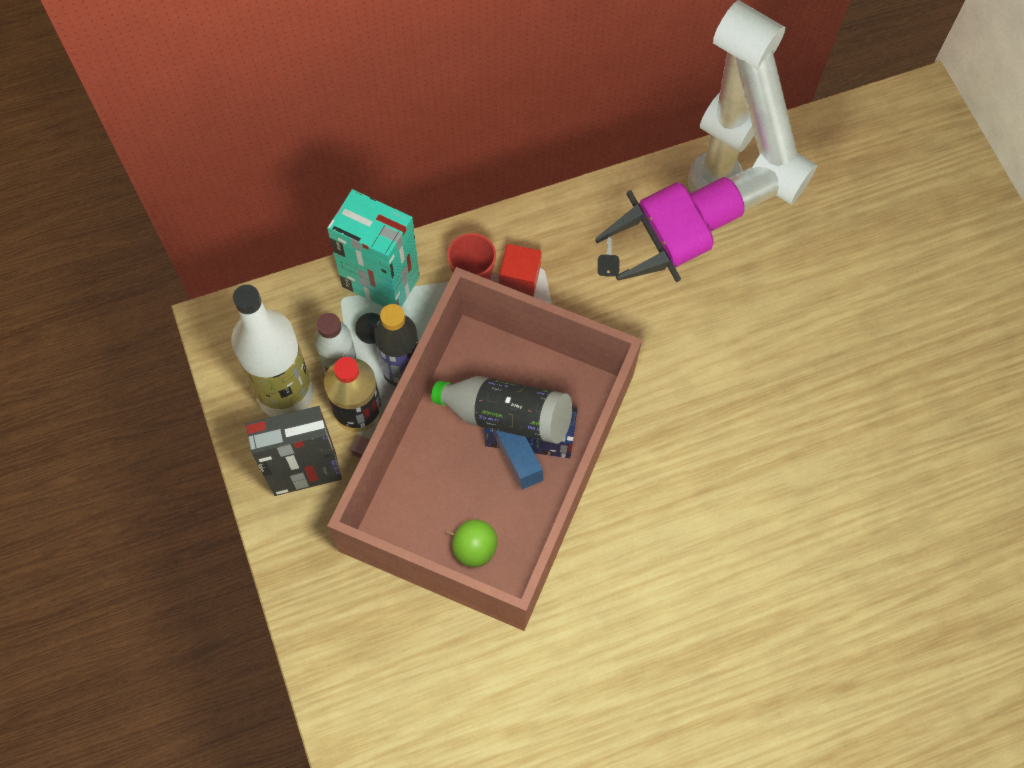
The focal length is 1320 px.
Operator: Give me the range from the camera to the block at (x=520, y=458). Answer in m.
Robot: 1.64
Operator: I need the actual distance from the block at (x=520, y=458) to the box at (x=374, y=250), not the on-screen one. Answer in m.
Robot: 0.32
Operator: What's the range from the camera to the box at (x=374, y=250) (m)?
Robot: 1.68
Operator: Does the camera see the surface at (x=507, y=391) at a greater distance than the surface at (x=642, y=87)? (Y/N)
Robot: N
Operator: Find the distance between the ball at (x=367, y=327) and the camera. Answer in m.
Robot: 1.78
